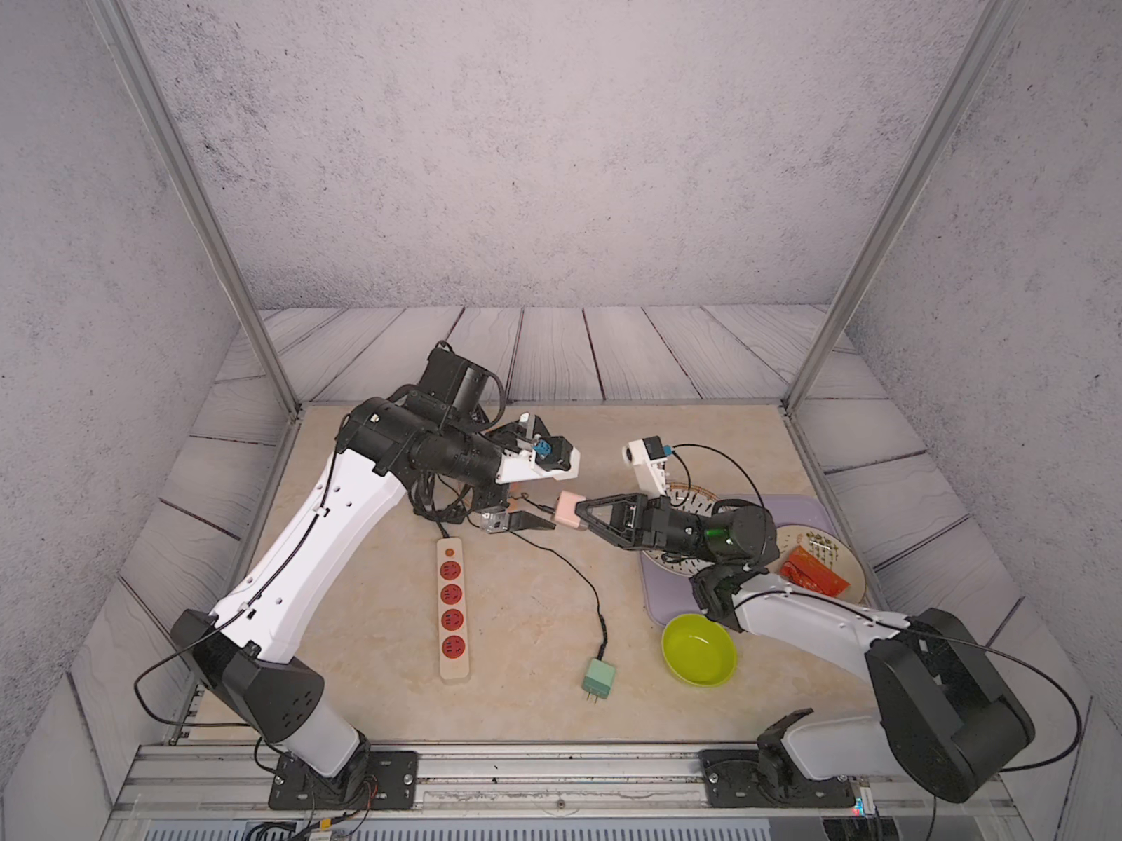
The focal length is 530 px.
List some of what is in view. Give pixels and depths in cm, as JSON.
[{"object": "lime green bowl", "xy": [700, 652], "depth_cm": 86.6}]
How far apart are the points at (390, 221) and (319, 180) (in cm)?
12.9
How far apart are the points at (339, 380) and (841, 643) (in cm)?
107.2
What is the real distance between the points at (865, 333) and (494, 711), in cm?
96.6
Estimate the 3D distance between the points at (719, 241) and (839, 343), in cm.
36.4
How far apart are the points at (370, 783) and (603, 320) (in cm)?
90.2
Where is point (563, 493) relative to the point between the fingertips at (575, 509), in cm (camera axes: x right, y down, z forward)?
-1.4, -2.0, 0.3
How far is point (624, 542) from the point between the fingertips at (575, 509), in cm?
7.1
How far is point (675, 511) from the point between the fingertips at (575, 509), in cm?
12.8
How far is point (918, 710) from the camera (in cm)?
42.7
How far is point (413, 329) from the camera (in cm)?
111.7
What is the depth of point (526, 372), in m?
1.208
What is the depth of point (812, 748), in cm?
62.5
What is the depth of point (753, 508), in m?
0.602
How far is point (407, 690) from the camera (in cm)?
83.2
